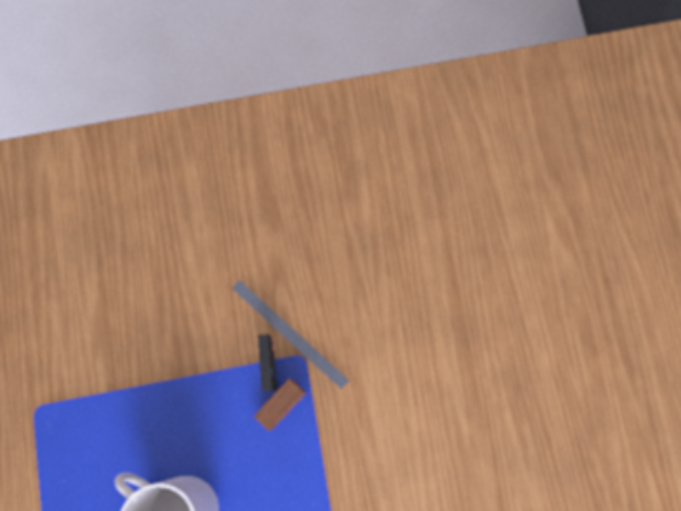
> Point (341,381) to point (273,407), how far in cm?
roughly 9.2cm
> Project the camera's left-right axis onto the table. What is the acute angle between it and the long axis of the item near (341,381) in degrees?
roughly 43 degrees
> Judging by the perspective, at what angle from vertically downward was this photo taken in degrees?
roughly 13 degrees
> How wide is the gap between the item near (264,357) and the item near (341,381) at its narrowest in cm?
roughly 0.9cm
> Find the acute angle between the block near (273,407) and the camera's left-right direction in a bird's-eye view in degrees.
roughly 46 degrees
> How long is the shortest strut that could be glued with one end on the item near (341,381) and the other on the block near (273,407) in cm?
roughly 3.2cm
